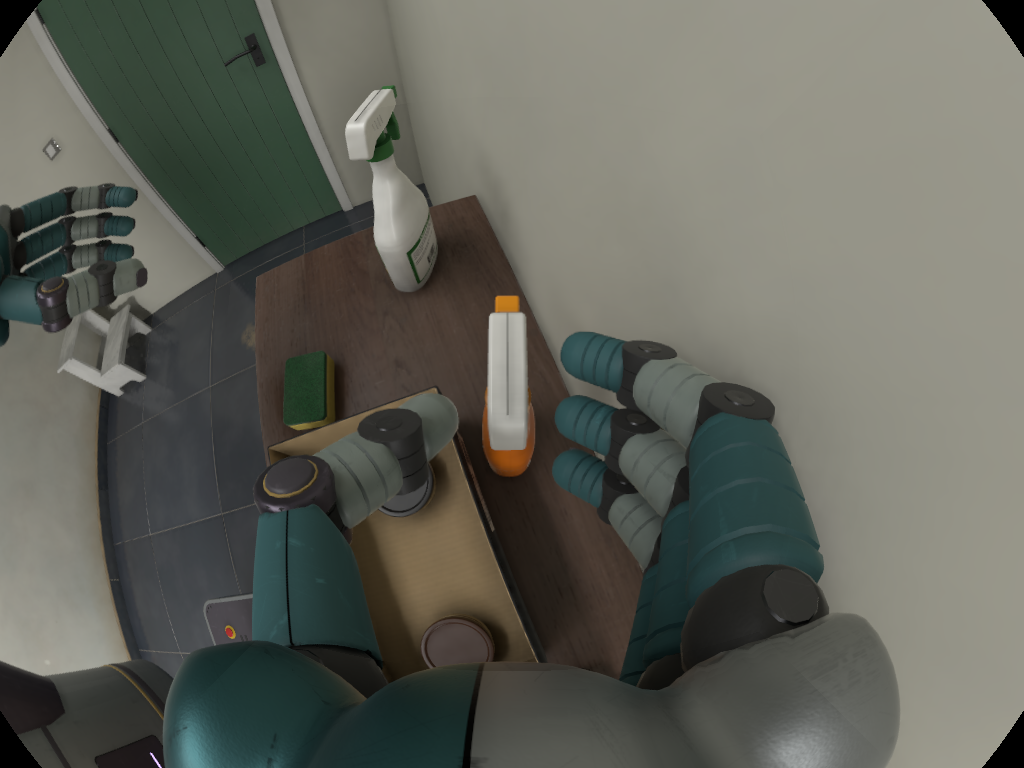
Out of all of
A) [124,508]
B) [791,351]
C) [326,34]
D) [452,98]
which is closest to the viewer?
[791,351]

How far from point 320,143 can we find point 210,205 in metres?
0.640

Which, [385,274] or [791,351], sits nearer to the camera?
[791,351]

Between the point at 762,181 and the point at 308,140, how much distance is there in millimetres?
1791

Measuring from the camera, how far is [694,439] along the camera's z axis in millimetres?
107

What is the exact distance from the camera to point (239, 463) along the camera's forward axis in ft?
3.948

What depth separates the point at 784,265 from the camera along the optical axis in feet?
0.338

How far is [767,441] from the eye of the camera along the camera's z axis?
0.275ft

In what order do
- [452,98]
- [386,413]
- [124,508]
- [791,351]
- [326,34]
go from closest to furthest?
1. [791,351]
2. [386,413]
3. [452,98]
4. [326,34]
5. [124,508]

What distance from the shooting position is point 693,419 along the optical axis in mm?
117

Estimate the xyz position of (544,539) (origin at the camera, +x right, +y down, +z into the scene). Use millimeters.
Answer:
(37, 178, 392)

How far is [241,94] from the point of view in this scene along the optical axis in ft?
2.728

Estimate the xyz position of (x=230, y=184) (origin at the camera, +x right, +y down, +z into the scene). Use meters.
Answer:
(-1.310, -0.929, 1.167)

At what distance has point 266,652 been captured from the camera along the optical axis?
0.042m

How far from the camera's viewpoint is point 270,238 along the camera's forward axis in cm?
157.1

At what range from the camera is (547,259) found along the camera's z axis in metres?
0.361

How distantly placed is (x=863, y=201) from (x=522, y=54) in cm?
27.5

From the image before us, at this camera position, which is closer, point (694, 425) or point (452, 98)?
point (694, 425)

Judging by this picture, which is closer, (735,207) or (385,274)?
(735,207)

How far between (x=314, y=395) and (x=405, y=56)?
1.125 meters

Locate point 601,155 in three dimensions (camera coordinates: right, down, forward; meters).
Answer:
(0.055, -0.140, 0.189)

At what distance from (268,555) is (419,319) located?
428 mm

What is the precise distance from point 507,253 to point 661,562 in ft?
1.605
